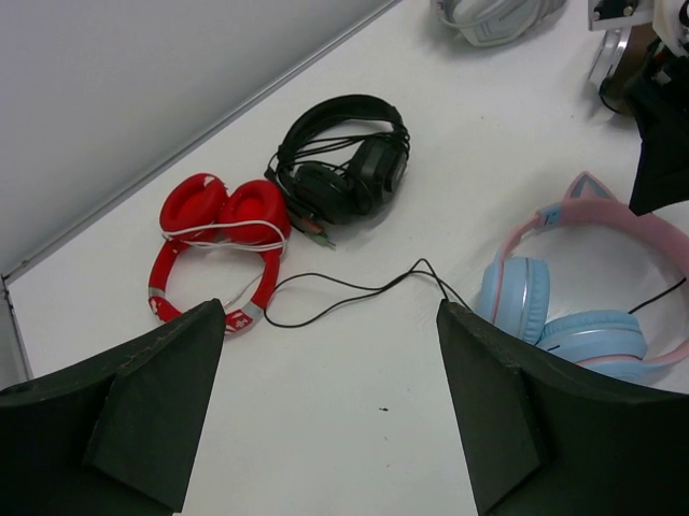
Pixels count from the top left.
<question>Which one is less deep in the scene, the point at (186, 199) or the point at (443, 383)?</question>
<answer>the point at (443, 383)</answer>
<question>From the camera's point of view, is the point at (278, 177) or the point at (59, 406) farther away?</question>
<answer>the point at (278, 177)</answer>
<question>Does the point at (461, 120) fall at a range of less than 10 inches from the camera? Write 1 for yes and 0 for no.</question>
<answer>0</answer>
